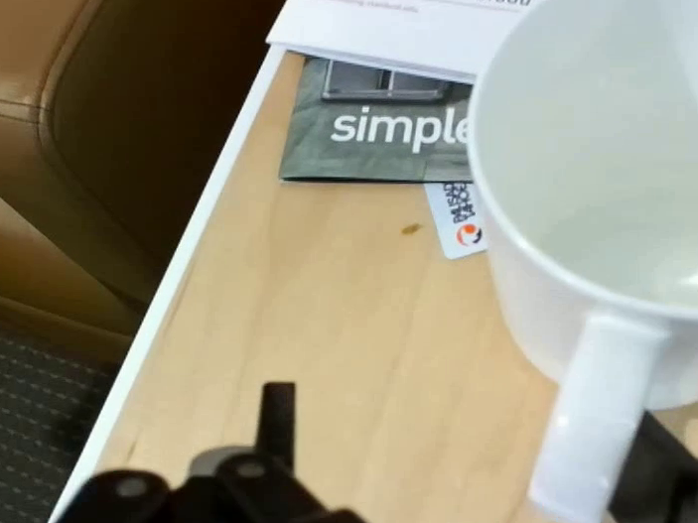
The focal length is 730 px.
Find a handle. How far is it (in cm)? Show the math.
Location: (604, 386)
Edges: (561, 520), (628, 318)
Size in the image = √((628 - 561)² + (520 - 318)²) = 213 px
Real size ≈ 4.1 cm
Distance from the camera = focal length · real size / size in the image = 730 · 4.1 / 213 = 14.1 cm
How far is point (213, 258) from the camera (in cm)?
26.9
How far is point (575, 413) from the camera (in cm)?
14.0
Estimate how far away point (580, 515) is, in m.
0.141
